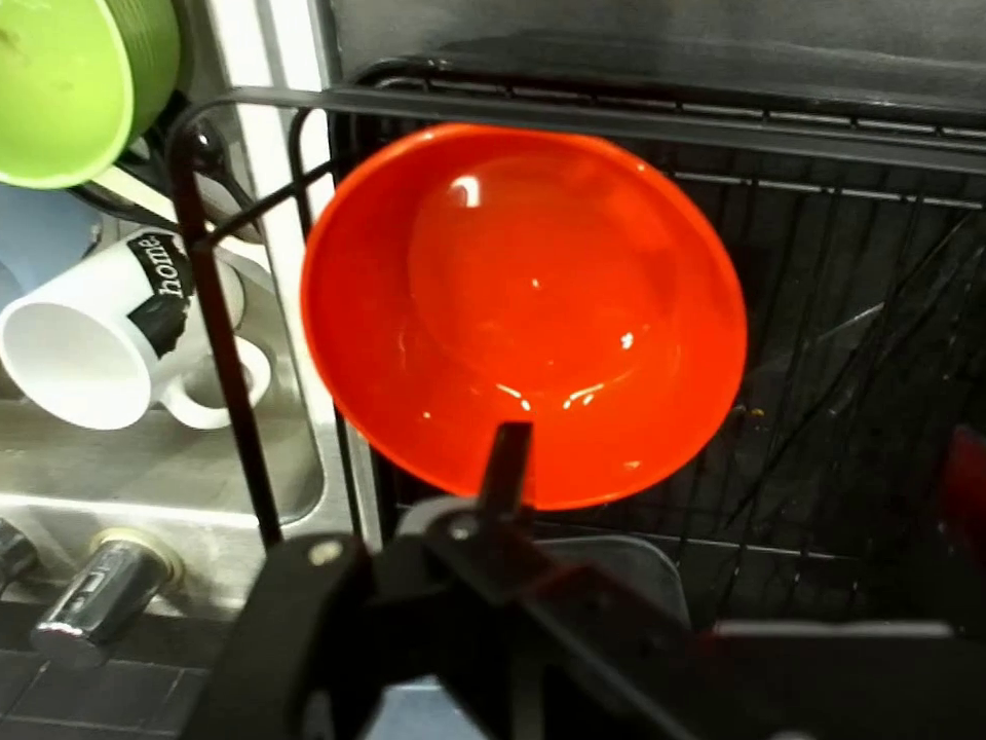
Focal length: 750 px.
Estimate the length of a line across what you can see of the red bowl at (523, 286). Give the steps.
Real size ≈ 13.7 cm
Opposite edges: (302, 294), (745, 342)
Apparent size = √((745 − 302)² + (342 − 294)²) = 446 px
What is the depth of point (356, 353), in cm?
25.3
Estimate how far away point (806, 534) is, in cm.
36.0
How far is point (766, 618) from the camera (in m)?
0.389
